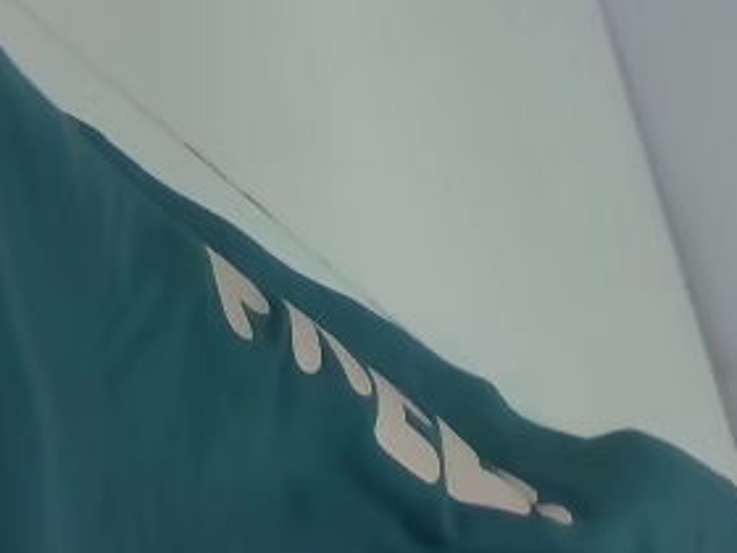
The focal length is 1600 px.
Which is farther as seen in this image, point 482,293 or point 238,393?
point 482,293

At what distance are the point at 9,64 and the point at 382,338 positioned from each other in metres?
0.246

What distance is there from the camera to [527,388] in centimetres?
66.9

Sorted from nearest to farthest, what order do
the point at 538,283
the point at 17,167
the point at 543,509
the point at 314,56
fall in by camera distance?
1. the point at 17,167
2. the point at 543,509
3. the point at 314,56
4. the point at 538,283

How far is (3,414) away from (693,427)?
2.333ft

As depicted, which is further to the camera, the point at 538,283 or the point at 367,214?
the point at 538,283

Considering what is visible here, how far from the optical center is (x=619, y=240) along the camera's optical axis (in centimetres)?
95.0

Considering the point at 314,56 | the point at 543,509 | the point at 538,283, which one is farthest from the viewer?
the point at 538,283

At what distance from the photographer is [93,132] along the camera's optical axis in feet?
1.316

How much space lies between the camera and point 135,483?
344 millimetres

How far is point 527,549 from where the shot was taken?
0.480 m

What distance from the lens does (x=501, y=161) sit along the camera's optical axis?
30.71 inches

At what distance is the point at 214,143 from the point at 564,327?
12.60 inches

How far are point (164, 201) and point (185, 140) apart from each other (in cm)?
4.5

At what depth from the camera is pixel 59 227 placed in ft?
1.050

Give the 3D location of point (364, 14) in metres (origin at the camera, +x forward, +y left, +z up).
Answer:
(0.677, 0.002, 0.111)

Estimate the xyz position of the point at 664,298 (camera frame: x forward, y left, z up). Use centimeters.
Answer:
(99.4, -17.8, -1.3)

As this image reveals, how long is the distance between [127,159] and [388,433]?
10.7cm

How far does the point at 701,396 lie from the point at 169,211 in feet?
1.999

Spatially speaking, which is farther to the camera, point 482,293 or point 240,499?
point 482,293

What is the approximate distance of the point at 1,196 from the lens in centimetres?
28.4

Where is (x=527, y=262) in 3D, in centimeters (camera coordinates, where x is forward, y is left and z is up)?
(75.2, -7.3, 0.7)

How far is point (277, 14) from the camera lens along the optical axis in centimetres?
58.0
